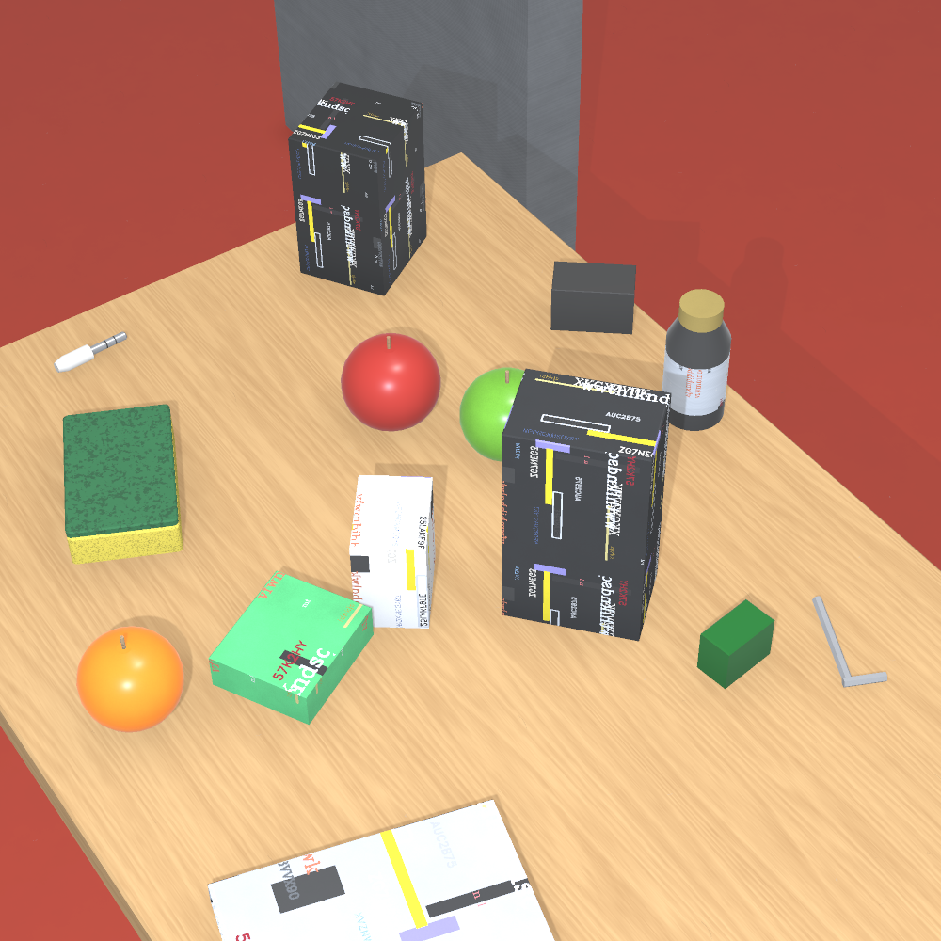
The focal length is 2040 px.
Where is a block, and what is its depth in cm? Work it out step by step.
Pixel: (735, 644)
Opposite edges: (701, 670), (769, 617)
Size in pixels = √((769 − 701)² + (670 − 617)²) = 86 px
Actual size ≈ 5.4 cm
Distance = focal length × actual size / size in pixels = 2040 × 5.4 / 86 = 128.1 cm
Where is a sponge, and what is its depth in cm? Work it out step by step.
Pixel: (120, 484)
Opposite edges: (64, 488), (177, 479)
Size in pixels = √((177 − 64)² + (488 − 479)²) = 113 px
Actual size ≈ 7.5 cm
Distance = focal length × actual size / size in pixels = 2040 × 7.5 / 113 = 135.4 cm
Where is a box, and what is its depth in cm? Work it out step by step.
Pixel: (358, 187)
Opposite edges: (354, 86), (361, 289)
Size in pixels = √((361 − 354)² + (289 − 86)²) = 203 px
Actual size ≈ 15.1 cm
Distance = focal length × actual size / size in pixels = 2040 × 15.1 / 203 = 151.7 cm
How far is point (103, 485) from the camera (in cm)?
135.6
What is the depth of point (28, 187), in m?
3.125
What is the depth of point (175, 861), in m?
1.186
